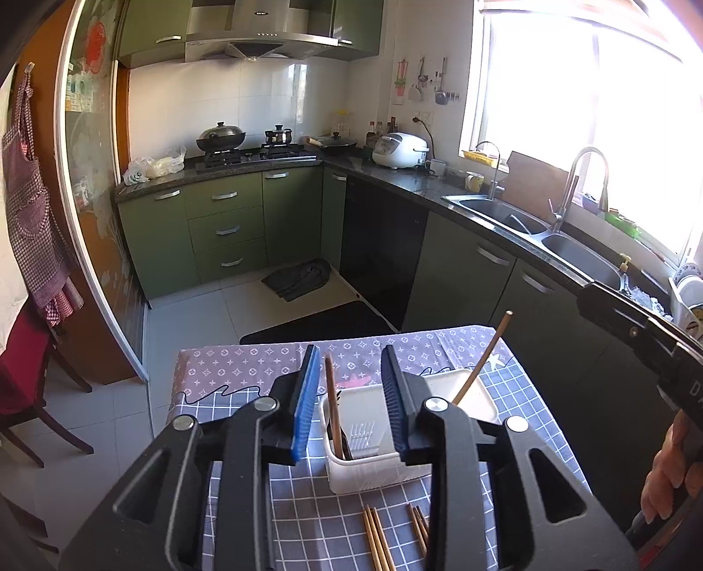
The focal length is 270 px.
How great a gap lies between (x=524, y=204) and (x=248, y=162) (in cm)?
148.7

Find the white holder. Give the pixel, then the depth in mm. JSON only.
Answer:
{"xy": [373, 465], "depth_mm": 166}

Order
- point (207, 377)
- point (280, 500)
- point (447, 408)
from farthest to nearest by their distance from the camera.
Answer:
point (207, 377), point (280, 500), point (447, 408)

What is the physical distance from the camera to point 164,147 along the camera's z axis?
135.4cm

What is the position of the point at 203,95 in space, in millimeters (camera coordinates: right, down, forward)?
(-1006, -1331, 1309)

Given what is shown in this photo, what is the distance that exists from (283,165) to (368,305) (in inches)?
39.21

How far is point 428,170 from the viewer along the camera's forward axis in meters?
1.489

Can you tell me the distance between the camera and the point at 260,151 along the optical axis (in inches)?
63.61

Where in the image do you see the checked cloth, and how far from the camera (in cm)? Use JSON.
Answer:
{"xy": [308, 514], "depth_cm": 22.5}

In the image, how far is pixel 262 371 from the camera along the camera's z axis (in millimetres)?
394

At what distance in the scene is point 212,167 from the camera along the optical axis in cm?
132.0

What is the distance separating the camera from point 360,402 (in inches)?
8.35

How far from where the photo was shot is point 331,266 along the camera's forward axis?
1.916 metres

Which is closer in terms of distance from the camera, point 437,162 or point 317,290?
point 437,162

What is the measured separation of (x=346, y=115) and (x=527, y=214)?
162.0 cm

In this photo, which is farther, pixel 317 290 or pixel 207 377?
pixel 317 290

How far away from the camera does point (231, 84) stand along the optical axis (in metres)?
1.374

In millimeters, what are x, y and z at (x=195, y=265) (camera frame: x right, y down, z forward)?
(-952, -140, 1479)

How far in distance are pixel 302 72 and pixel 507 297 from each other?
6.780 feet
